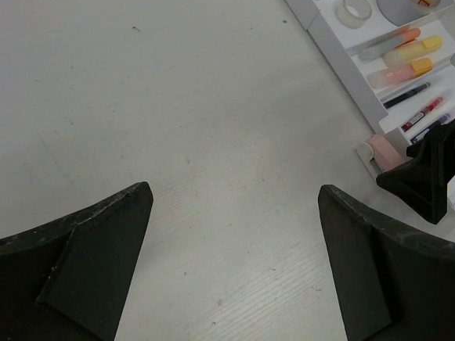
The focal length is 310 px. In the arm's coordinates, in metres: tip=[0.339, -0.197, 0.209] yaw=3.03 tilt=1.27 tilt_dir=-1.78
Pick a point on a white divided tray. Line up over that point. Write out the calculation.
White divided tray: pixel (314, 4)
Where the gripper would land: (188, 235)
Offset right in the image ≈ 0.139 m
Offset up in the image ≈ 0.297 m
Image right, in the arm's axes = (cos(yaw), sin(yaw)) = (cos(3.03), sin(3.03)) = (-0.994, 0.111)
Image up, in the arm's axes = (-sin(yaw), cos(yaw)) = (-0.111, -0.994)
Move = offset right * image right + offset up * image up = 0.139 * (-0.994, 0.111) + 0.297 * (-0.111, -0.994) = (-0.171, -0.280) m
New position = tip + move = (0.339, -0.197) + (-0.171, -0.280) = (0.168, -0.477) m
Length of the move = sqrt((-0.171)^2 + (-0.280)^2) = 0.328 m
Lined up before the move (within 0.02 m)? 0.328 >= 0.02, so no
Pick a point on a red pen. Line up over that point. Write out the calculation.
Red pen: pixel (437, 102)
Where the gripper would land: (188, 235)
Offset right in the image ≈ 0.355 m
Offset up in the image ≈ 0.204 m
Image right, in the arm's axes = (cos(yaw), sin(yaw)) = (cos(3.03), sin(3.03)) = (-0.994, 0.111)
Image up, in the arm's axes = (-sin(yaw), cos(yaw)) = (-0.111, -0.994)
Move = offset right * image right + offset up * image up = 0.355 * (-0.994, 0.111) + 0.204 * (-0.111, -0.994) = (-0.376, -0.163) m
New position = tip + move = (0.339, -0.197) + (-0.376, -0.163) = (-0.037, -0.360) m
Length of the move = sqrt((-0.376)^2 + (-0.163)^2) = 0.410 m
Lined up before the move (within 0.02 m)? 0.410 >= 0.02, so no
